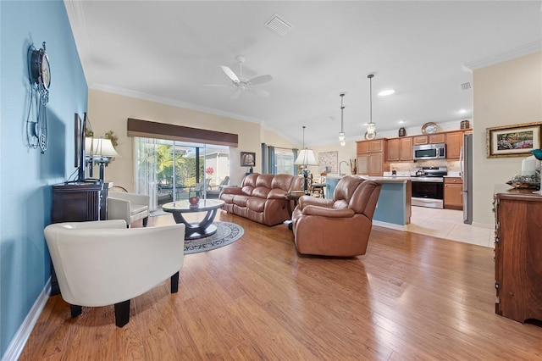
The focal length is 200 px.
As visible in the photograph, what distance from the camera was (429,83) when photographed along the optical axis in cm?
424

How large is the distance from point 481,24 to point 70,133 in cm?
548

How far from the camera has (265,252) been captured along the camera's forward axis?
8.27 ft

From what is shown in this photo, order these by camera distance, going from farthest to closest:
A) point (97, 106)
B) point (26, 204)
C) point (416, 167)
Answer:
point (416, 167) → point (97, 106) → point (26, 204)

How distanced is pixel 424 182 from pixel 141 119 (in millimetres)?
7584

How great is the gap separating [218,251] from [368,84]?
4.43 metres

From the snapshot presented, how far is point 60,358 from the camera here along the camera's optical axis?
1.07m

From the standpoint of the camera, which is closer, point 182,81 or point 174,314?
point 174,314

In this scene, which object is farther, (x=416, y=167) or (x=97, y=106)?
(x=416, y=167)

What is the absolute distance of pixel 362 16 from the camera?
2.43m

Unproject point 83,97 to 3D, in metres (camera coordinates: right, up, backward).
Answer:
(-3.35, 1.47, -3.54)

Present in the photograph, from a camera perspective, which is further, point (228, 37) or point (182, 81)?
point (182, 81)

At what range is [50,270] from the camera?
5.67 ft

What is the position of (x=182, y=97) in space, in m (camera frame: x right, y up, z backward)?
(-2.18, 2.06, -4.88)

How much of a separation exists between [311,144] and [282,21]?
7127 mm

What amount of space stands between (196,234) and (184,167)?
297cm

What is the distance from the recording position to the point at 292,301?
1.56 metres

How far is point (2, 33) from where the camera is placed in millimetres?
1062

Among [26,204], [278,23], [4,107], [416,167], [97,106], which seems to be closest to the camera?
[4,107]

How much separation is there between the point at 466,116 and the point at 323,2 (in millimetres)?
5763

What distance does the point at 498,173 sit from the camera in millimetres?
3264

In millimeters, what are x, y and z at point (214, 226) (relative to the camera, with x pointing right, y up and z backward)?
(-1012, -829, -3557)

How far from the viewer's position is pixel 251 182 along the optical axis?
496 cm
